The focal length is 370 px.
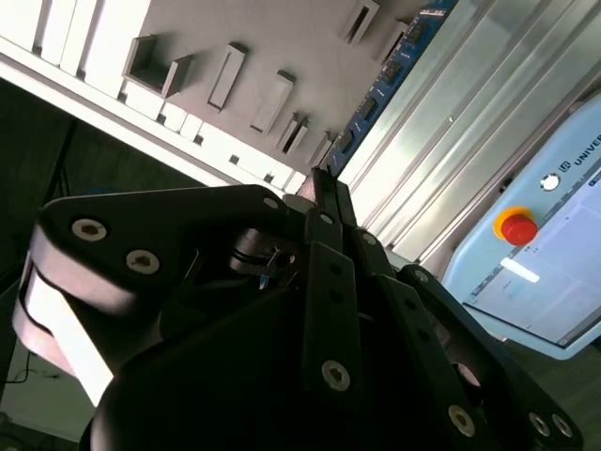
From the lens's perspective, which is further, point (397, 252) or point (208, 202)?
point (397, 252)

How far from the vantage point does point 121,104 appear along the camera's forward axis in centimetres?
35.3

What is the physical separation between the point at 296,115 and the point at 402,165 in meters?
0.12

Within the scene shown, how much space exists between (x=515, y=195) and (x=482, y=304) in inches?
5.38

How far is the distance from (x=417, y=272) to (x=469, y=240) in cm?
28.2

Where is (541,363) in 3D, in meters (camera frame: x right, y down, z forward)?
(1.101, 0.640, 1.673)

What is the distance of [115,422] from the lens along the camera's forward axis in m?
0.05

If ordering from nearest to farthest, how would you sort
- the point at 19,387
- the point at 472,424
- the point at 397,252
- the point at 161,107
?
the point at 472,424 → the point at 161,107 → the point at 397,252 → the point at 19,387

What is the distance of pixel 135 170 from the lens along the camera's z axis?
124.7 centimetres

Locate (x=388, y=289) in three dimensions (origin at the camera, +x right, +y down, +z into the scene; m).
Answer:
(0.024, 0.018, 0.100)

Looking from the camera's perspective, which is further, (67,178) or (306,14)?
(67,178)

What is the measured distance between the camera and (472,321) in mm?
112

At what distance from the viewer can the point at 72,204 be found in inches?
3.07

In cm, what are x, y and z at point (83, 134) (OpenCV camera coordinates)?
(-69.7, -28.3, 118.9)

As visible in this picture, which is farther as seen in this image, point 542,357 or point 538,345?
point 542,357

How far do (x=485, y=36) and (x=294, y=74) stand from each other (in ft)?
0.55

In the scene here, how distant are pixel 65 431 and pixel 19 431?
0.899ft

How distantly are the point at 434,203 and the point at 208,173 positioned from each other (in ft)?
0.79

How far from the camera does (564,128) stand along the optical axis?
31.9cm

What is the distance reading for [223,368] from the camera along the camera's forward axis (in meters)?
0.07

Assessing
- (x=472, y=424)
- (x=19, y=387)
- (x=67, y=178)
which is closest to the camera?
(x=472, y=424)

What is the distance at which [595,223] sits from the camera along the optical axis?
0.37 m

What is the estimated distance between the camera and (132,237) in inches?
3.08
